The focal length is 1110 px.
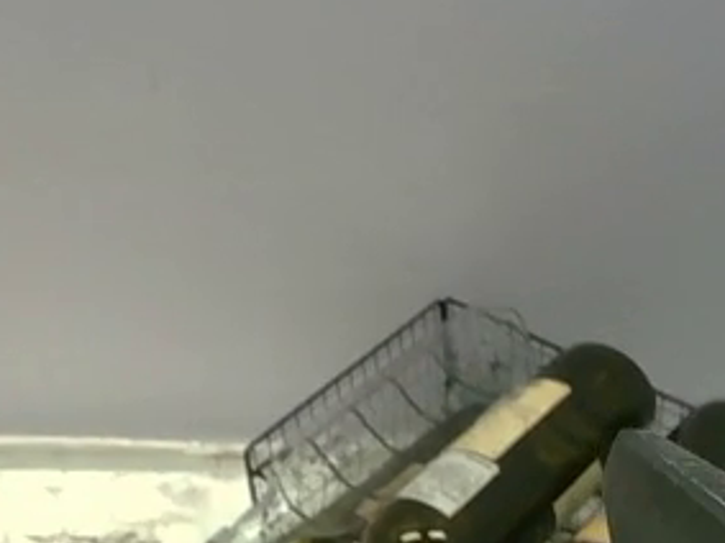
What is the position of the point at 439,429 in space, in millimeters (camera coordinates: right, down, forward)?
(49, 102, 715)

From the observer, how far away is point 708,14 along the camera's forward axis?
0.663 metres

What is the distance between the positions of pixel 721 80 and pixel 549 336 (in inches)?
8.63

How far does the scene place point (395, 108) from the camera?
71.2 cm

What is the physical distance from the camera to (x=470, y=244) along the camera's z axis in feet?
2.521

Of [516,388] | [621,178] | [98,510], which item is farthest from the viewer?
[98,510]

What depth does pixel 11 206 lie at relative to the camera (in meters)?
0.780

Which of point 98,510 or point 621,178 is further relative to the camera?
point 98,510

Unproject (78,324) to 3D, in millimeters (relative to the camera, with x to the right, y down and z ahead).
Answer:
(-217, 40, 838)

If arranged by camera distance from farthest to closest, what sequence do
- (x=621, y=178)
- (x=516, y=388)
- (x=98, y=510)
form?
1. (x=98, y=510)
2. (x=621, y=178)
3. (x=516, y=388)

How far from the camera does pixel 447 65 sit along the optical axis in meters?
0.692

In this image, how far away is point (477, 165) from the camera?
732mm

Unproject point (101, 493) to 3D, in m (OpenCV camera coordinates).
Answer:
(-0.202, 0.171, 0.846)

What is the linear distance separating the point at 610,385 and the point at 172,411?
378 mm

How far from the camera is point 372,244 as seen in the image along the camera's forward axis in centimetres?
77.5

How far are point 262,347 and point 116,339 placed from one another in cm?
11.3

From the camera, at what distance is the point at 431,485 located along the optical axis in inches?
23.01

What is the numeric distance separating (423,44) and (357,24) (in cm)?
4.2

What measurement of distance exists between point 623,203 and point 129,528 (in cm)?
42.4

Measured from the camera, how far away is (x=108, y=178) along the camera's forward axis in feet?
2.491

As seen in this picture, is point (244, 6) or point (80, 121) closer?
point (244, 6)

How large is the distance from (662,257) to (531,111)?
0.144m
